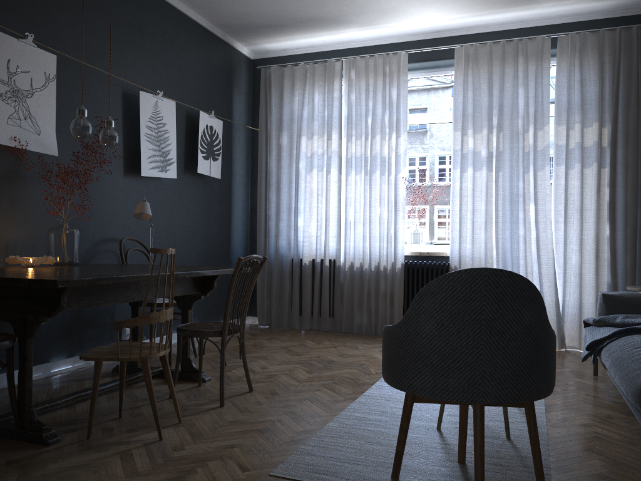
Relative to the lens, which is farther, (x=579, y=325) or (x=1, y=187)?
(x=579, y=325)

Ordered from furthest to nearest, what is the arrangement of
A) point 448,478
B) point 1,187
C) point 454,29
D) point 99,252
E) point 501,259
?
point 454,29 > point 501,259 > point 99,252 > point 1,187 > point 448,478

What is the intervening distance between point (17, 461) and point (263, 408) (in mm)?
1180

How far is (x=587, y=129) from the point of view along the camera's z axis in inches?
189

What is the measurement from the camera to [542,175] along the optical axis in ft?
16.1

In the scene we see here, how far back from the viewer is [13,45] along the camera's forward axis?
3.25 metres

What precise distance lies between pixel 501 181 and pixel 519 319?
137 inches

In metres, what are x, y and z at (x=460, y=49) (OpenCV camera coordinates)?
(1.31, -1.88, 5.21)

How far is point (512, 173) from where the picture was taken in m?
5.01

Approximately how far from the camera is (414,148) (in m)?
5.76

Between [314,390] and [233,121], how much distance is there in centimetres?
324

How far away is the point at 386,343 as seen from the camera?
2.09 m

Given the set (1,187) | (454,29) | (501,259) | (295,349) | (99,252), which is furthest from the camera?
(454,29)

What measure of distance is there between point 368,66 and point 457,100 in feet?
3.14

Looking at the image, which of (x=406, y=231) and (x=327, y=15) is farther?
(x=406, y=231)

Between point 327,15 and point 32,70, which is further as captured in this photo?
point 327,15

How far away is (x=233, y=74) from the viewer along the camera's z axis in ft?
19.1

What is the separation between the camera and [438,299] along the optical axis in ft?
6.08

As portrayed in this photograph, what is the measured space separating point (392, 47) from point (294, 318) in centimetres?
294

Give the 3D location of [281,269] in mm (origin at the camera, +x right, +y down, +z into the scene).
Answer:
(-416, 215, 5907)

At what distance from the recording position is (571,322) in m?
4.88

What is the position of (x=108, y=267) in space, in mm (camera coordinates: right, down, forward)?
(-1251, 108, 3276)

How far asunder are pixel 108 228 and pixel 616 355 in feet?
11.3
